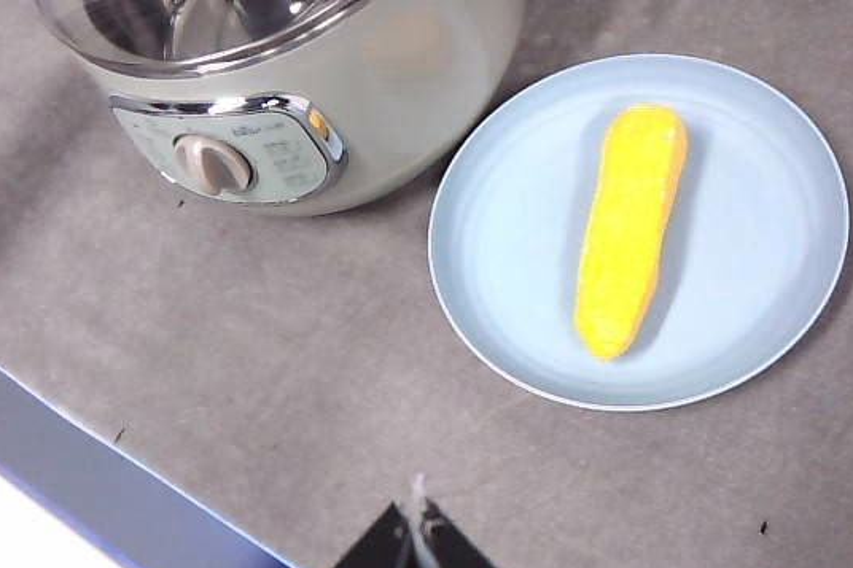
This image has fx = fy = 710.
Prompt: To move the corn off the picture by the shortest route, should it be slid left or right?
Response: Right

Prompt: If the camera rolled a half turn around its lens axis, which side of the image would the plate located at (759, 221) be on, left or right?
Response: Left

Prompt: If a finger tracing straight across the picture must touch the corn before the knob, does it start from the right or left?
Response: Right

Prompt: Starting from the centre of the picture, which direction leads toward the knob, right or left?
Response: Left

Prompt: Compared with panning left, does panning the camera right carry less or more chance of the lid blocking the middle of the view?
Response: Less

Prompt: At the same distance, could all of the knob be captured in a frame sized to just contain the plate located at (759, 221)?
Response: Yes

